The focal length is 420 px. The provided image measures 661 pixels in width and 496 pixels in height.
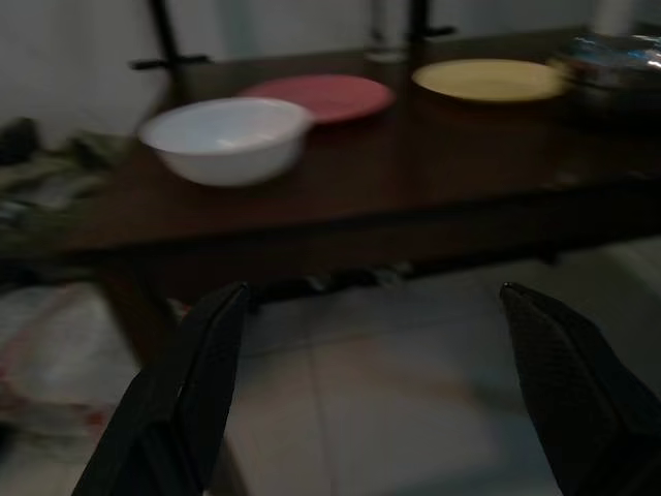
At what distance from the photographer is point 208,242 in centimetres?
33.4

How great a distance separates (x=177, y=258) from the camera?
33.8 cm

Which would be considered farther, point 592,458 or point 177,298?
point 177,298

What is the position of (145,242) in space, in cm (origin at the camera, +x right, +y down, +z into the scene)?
(-14.7, -0.1, 33.0)

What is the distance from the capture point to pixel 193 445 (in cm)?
7.2

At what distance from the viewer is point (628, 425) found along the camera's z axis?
66 mm

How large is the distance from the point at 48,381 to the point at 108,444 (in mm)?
946

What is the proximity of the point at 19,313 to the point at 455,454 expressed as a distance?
98.6 cm

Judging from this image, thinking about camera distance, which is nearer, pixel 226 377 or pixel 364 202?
pixel 226 377

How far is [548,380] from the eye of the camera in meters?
0.09

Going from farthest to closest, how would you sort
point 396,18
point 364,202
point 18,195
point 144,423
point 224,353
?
point 18,195
point 396,18
point 364,202
point 224,353
point 144,423

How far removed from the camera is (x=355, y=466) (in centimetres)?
85.7

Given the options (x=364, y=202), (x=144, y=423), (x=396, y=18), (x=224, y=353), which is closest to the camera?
(x=144, y=423)

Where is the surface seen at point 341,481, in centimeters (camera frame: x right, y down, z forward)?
(1.7, 47.0, 83.5)

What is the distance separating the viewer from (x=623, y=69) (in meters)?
0.44

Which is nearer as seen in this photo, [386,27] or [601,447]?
[601,447]

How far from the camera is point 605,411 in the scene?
7.0cm

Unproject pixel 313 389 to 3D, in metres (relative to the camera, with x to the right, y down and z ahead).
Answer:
(-0.047, 0.352, 1.023)

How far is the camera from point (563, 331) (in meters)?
0.08

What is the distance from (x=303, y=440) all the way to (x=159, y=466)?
36.60 inches

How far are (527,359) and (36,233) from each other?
3.490 feet

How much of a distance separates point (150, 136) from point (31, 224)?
0.72m

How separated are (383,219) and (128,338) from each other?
26.4 centimetres
